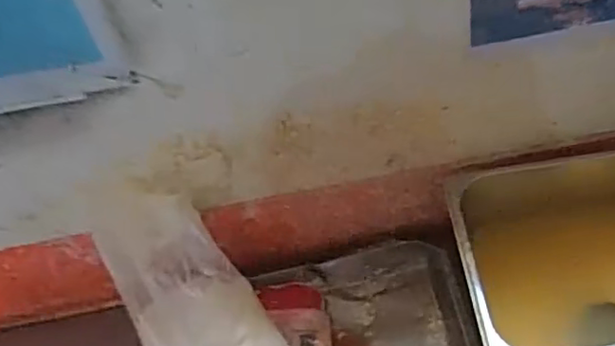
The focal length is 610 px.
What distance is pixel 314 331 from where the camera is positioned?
2.381 ft

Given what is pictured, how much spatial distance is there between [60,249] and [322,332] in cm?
32.0

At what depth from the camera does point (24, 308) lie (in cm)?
76.7

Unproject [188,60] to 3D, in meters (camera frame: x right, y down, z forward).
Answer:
(-0.105, -0.103, 0.596)

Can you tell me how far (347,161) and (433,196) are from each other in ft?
0.39

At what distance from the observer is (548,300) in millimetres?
715

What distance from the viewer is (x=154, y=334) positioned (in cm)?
68.7

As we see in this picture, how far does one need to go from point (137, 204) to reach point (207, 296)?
11.7 centimetres

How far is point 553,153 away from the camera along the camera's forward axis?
0.71 m

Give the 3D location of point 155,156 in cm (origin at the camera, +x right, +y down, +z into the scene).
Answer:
(-14.3, -1.5, 63.5)

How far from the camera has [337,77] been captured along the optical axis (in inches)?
24.66

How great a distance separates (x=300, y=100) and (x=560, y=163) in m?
0.32

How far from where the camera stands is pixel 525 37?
61.3cm

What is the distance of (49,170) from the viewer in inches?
25.68

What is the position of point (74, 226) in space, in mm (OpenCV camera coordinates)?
(-235, 57, 682)

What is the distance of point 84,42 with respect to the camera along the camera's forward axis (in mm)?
580
